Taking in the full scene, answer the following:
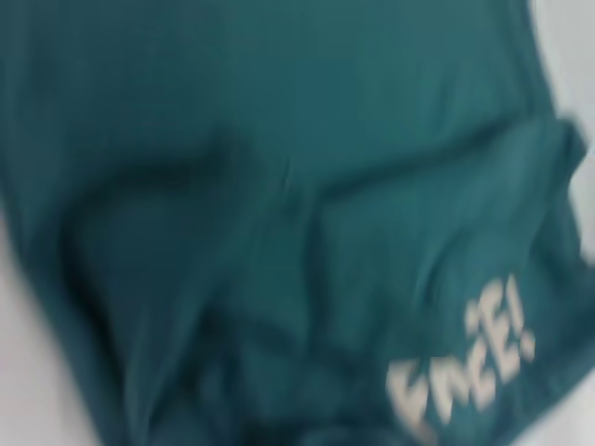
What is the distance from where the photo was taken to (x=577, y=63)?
63.2 centimetres

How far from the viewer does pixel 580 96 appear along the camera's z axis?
614 millimetres
